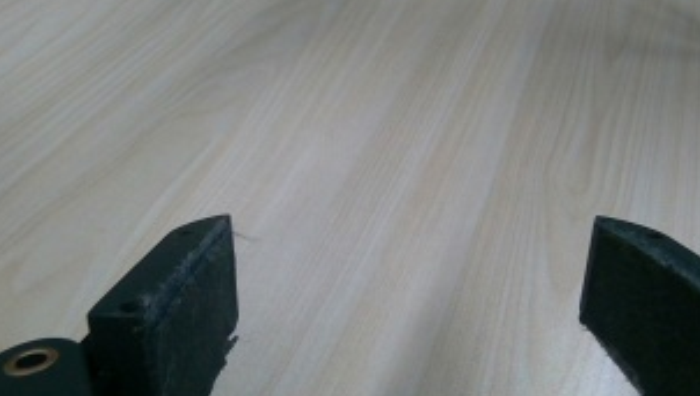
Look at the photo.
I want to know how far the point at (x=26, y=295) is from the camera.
Around 18.0 cm.

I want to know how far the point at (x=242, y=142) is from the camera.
Around 23.0 cm.

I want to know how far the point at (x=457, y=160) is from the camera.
Around 22.4 cm.

